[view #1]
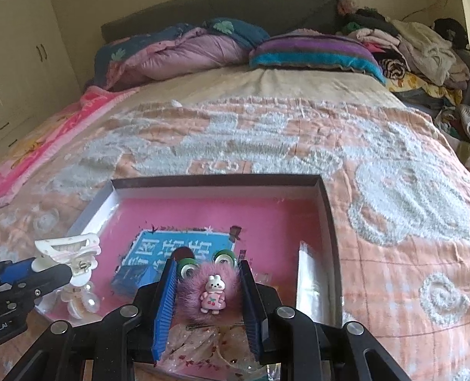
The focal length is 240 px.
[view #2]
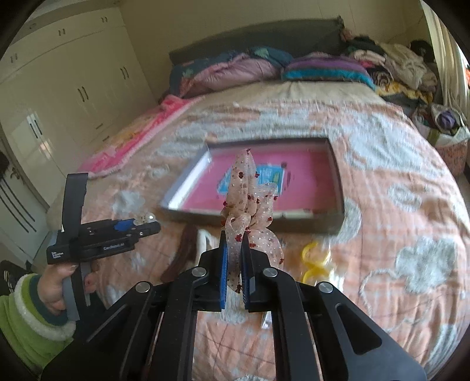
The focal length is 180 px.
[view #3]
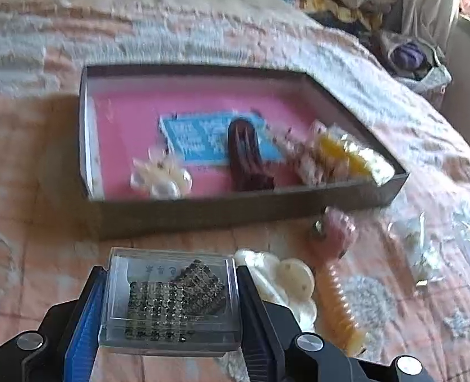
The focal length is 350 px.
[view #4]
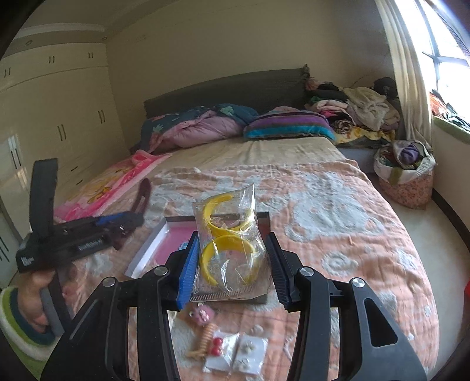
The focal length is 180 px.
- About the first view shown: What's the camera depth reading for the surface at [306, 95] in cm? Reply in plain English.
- Around 63.2 centimeters.
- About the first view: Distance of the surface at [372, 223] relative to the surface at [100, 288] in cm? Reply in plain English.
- About 32.3 centimeters apart.
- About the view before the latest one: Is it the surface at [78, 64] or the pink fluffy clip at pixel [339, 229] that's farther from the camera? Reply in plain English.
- It's the surface at [78, 64].
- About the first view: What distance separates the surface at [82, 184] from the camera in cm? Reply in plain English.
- The surface at [82, 184] sits about 39.3 centimeters away.
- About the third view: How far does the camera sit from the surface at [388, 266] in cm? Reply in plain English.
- The camera is 28.6 centimeters from the surface at [388, 266].
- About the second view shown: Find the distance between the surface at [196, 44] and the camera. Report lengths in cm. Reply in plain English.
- It's about 166.7 centimeters away.
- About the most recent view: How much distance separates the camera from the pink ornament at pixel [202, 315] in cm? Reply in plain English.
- Its depth is about 23.7 centimeters.
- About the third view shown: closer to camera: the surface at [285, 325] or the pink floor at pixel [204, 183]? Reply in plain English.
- Looks like the surface at [285, 325].
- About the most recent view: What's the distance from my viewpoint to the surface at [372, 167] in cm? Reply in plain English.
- I'd say 123.1 centimeters.
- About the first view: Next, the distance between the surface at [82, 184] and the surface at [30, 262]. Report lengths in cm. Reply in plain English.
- Best guess: 29.0 centimeters.
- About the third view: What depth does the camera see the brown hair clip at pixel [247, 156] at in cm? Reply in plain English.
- The camera is 31.9 centimeters from the brown hair clip at pixel [247, 156].
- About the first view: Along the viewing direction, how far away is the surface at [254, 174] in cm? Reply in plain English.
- Approximately 28.7 centimeters.
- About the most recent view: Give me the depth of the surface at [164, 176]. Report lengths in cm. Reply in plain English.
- Roughly 88.4 centimeters from the viewpoint.
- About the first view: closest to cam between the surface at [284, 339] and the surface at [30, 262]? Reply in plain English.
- The surface at [284, 339] sits closer.
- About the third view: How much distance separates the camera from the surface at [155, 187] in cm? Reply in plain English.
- The depth is 25.1 centimeters.
